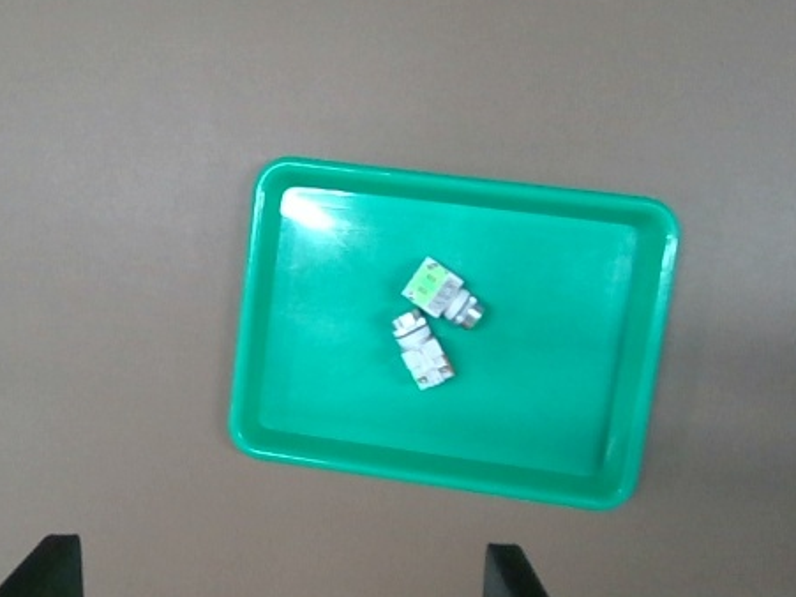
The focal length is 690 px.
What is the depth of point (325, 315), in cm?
58.5
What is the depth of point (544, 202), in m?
0.538
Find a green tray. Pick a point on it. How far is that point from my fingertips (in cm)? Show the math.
Where the fingertips would meet: pixel (283, 582), depth ≈ 16.4 cm
Green tray: pixel (539, 421), depth ≈ 57.5 cm
Ahead = object depth - fingertip depth = 57.5 - 16.4 = 41.1 cm
Right of the fingertips ≈ 18.9 cm
Down from the fingertips ≈ 2.0 cm
Total distance = √(ahead² + right² + down²) = √(41.1² + 18.9² + 2.0²) = 45.3 cm
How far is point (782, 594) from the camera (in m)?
0.570
